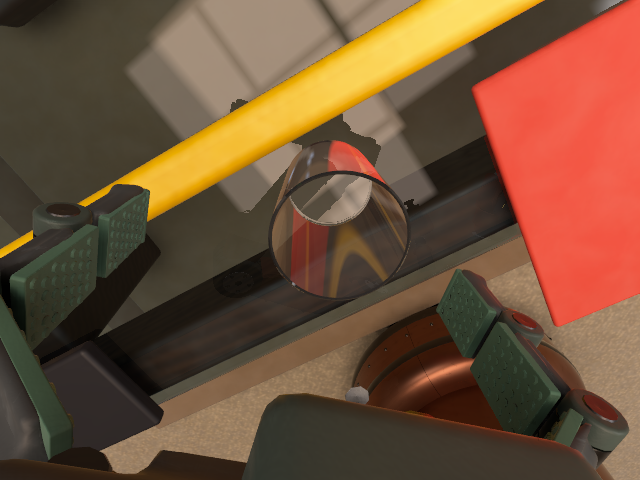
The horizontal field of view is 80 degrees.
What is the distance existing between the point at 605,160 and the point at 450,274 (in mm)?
584

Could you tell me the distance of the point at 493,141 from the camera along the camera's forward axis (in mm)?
281

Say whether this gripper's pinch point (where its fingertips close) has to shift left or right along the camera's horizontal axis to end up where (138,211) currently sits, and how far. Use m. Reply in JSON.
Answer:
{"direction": "left", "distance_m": 0.065}

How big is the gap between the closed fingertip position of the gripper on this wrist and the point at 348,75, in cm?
13.2

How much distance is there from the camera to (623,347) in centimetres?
98.1

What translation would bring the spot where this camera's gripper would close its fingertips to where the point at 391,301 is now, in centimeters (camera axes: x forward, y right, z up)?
(70.5, 17.1, -13.5)

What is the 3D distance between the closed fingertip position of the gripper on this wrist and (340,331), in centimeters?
76.8

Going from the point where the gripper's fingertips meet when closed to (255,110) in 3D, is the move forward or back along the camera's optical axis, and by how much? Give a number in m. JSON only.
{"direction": "forward", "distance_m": 0.077}

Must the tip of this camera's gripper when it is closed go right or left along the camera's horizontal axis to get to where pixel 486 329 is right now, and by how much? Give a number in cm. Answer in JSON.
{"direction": "right", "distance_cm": 7.2}

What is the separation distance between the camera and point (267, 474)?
0.026 m

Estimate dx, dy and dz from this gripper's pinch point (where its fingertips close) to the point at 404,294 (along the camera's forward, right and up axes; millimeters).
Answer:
(698, 199, -118)

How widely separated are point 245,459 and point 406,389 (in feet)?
2.059

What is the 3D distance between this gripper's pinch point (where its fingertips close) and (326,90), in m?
0.125

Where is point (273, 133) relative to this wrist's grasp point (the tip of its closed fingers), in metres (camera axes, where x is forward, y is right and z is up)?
(0.082, -0.024, 0.077)

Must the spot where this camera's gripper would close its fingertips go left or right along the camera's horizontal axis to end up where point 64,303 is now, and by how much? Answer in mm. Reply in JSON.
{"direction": "left", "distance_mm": 67}

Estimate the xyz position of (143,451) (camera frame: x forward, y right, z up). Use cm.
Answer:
(108.8, -50.3, -60.2)

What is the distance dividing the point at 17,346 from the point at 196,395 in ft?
3.332

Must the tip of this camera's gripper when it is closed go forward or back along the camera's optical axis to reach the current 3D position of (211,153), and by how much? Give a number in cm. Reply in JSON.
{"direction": "forward", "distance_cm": 8.6}

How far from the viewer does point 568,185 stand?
297mm

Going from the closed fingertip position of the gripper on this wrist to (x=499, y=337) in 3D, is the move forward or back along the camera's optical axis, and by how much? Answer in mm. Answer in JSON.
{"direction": "back", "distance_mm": 35}
